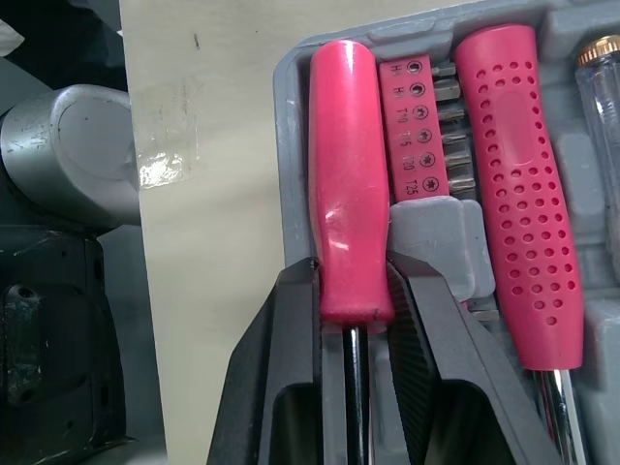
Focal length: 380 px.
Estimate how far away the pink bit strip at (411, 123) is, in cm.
12.5
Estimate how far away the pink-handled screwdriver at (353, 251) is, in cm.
9.2
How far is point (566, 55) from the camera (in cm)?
11.8
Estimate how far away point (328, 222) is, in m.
0.092
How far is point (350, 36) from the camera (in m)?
0.121
